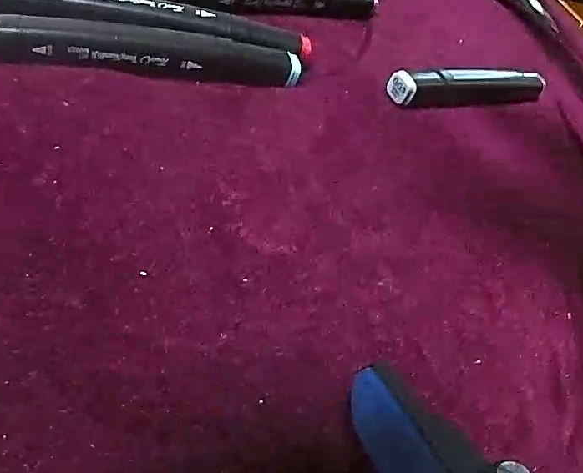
Prompt: Does the spot at pixel <2, 113> lie beyond 7.6 centimetres of the camera? Format: JSON
Response: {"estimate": true}

Prompt: Does the spot at pixel <544, 190> lie beyond 10 centimetres of the camera? Format: JSON
Response: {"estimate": true}

Prompt: Does the spot at pixel <440, 213> lie beyond 10 centimetres of the camera? Format: JSON
Response: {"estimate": true}

Prompt: Does the spot at pixel <365, 109> lie beyond 40 centimetres of the camera? Format: JSON
Response: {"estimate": false}

Prompt: Does the spot at pixel <375, 145> lie beyond 9 centimetres of the camera? Format: JSON
Response: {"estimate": true}

